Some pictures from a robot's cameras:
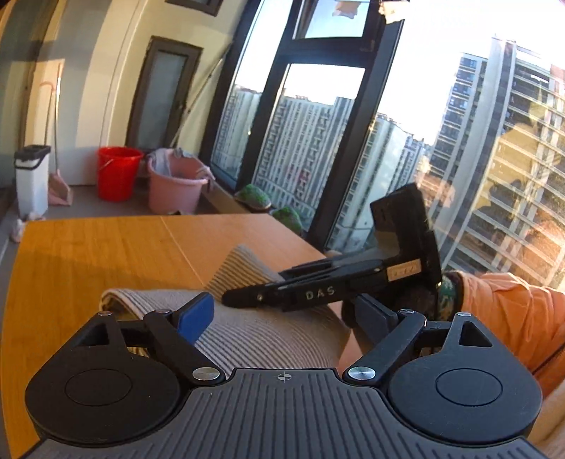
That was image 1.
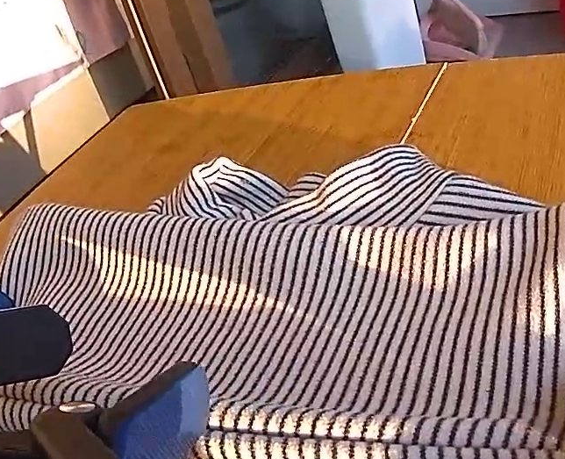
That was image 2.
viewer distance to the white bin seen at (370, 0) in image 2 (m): 1.46
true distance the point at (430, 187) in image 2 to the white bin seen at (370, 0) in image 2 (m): 1.35
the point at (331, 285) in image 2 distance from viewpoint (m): 0.20
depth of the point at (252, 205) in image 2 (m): 0.27
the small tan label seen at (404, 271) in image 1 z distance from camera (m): 0.19
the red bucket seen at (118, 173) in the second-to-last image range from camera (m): 1.38
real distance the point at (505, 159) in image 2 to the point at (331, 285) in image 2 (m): 0.12
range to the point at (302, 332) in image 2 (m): 0.19
